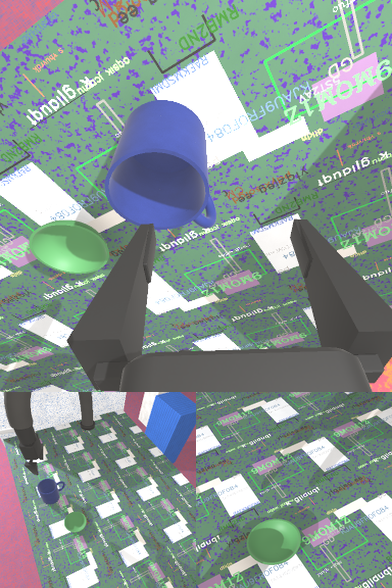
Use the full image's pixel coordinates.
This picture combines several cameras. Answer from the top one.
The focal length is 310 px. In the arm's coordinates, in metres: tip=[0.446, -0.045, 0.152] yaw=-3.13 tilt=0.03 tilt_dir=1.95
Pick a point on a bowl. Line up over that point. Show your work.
Bowl: pixel (69, 246)
Going straight down, the gripper lands at: (210, 111)
Error right in the picture ≈ -0.173 m
Error up in the picture ≈ -0.168 m
Picture right, in the arm's axes = (cos(yaw), sin(yaw)) = (cos(-3.13), sin(-3.13)) = (-1.000, -0.012)
Picture up, in the arm's axes = (-sin(yaw), cos(yaw)) = (0.012, -1.000)
Move = error right × picture right + error up × picture up = -0.173 × (-1.000, -0.012) + (-0.168) × (0.012, -1.000) = (0.171, 0.170) m
Target = tip + move = (0.446, -0.045) + (0.171, 0.170) = (0.617, 0.125) m
Distance to move = √(0.171² + 0.170²) = 0.241 m
Lined up before moving (within 0.02 m)? 0.241 ≥ 0.02, so no
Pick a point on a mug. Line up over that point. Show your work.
Mug: pixel (161, 175)
Going straight down, the gripper lands at: (210, 111)
Error right in the picture ≈ -0.050 m
Error up in the picture ≈ -0.062 m
Picture right, in the arm's axes = (cos(yaw), sin(yaw)) = (cos(-3.13), sin(-3.13)) = (-1.000, -0.012)
Picture up, in the arm's axes = (-sin(yaw), cos(yaw)) = (0.012, -1.000)
Move = error right × picture right + error up × picture up = -0.050 × (-1.000, -0.012) + (-0.062) × (0.012, -1.000) = (0.049, 0.063) m
Target = tip + move = (0.446, -0.045) + (0.049, 0.063) = (0.495, 0.018) m
Distance to move = √(0.049² + 0.063²) = 0.080 m
Lined up before moving (within 0.02 m)? 0.080 ≥ 0.02, so no
